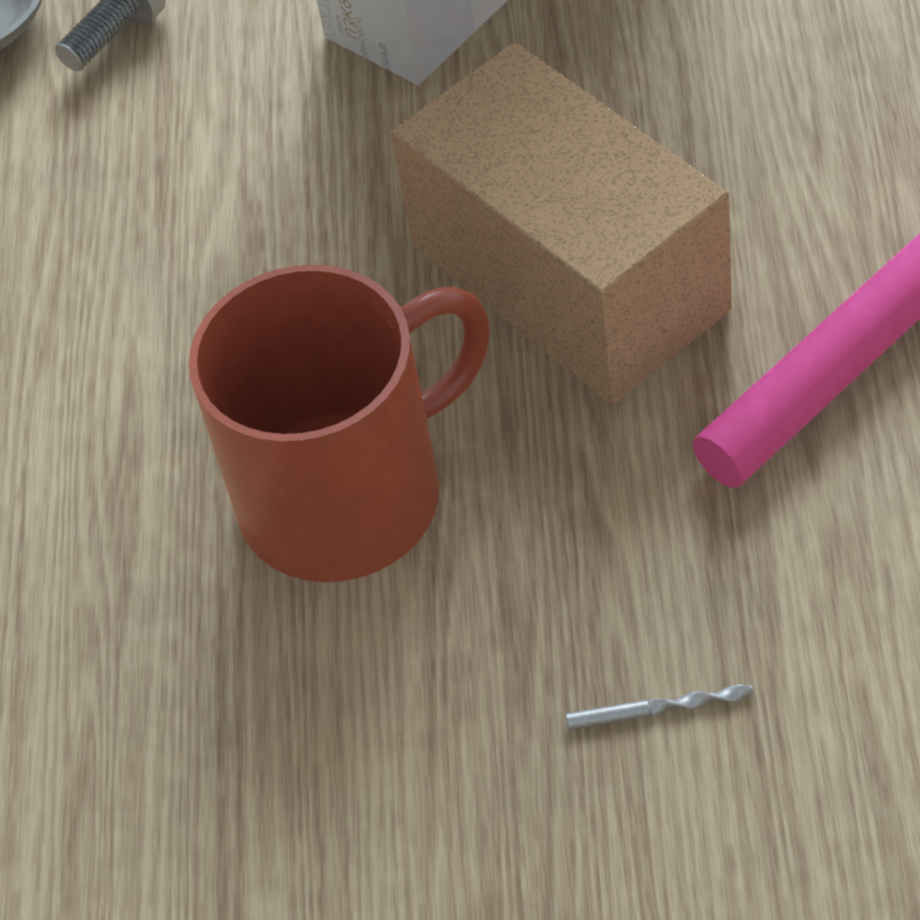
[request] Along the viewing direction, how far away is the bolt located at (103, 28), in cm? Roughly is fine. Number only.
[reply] 107
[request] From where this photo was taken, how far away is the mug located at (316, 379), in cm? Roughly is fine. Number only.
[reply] 92
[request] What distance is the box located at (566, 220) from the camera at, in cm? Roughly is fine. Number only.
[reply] 90
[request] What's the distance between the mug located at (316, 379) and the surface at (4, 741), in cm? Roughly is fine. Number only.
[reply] 18
